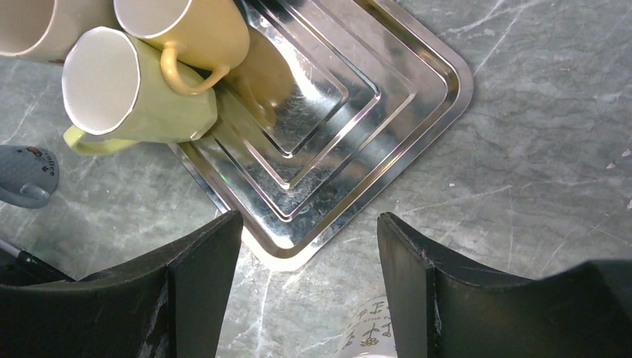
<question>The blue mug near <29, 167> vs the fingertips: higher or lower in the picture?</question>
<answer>higher</answer>
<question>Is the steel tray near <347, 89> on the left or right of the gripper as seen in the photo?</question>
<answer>right</answer>
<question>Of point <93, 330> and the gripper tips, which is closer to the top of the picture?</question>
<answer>the gripper tips</answer>
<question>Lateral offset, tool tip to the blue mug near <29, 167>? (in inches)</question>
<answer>left by 13.5</answer>
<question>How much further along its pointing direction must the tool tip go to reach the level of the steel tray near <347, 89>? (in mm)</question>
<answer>182</answer>
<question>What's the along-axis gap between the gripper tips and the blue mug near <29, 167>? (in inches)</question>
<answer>6.7</answer>
